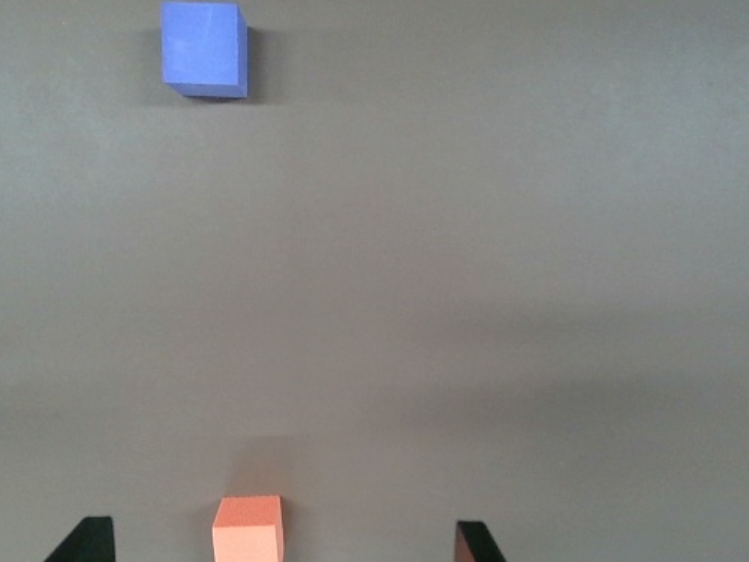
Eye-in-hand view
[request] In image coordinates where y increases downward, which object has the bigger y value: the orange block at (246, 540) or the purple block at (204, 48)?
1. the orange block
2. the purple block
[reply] 1.
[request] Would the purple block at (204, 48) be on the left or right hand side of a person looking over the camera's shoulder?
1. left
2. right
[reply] 1.
